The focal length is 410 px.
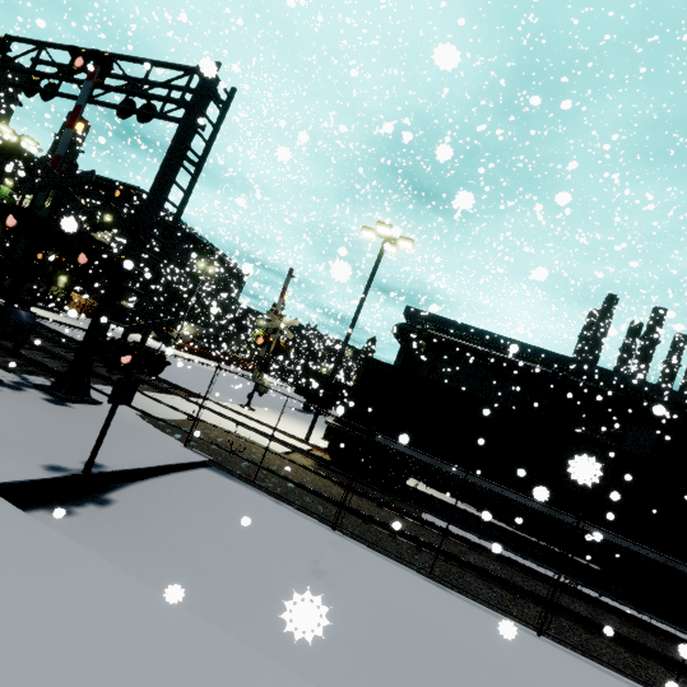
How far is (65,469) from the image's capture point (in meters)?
6.03

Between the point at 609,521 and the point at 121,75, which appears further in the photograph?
the point at 121,75

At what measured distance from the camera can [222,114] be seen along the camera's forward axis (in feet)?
36.8

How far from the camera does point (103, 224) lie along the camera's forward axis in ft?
33.2

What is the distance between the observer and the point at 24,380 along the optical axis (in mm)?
9977

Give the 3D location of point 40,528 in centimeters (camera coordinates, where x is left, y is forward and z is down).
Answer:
(329, 437, 202)

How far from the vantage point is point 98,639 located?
10.5ft

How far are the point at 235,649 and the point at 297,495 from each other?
18.2 feet

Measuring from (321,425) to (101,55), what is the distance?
2104 centimetres

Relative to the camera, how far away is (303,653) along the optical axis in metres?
4.59

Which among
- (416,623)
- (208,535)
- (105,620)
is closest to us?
(105,620)

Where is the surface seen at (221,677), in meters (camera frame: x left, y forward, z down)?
(1.02, 3.27, 2.80)

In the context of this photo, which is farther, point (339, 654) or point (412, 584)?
point (412, 584)

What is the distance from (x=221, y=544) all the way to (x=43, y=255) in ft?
88.6

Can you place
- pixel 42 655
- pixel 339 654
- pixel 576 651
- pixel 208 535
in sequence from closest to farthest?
pixel 42 655 → pixel 339 654 → pixel 208 535 → pixel 576 651

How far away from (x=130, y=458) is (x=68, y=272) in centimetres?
4169

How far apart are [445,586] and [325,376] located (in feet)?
84.3

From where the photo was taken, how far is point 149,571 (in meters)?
5.07

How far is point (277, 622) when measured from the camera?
16.2 feet

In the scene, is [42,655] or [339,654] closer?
[42,655]

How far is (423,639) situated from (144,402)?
34.8 ft

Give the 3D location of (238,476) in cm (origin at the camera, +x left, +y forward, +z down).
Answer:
(235, 909, 303)

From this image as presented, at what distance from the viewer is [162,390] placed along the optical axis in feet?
53.2
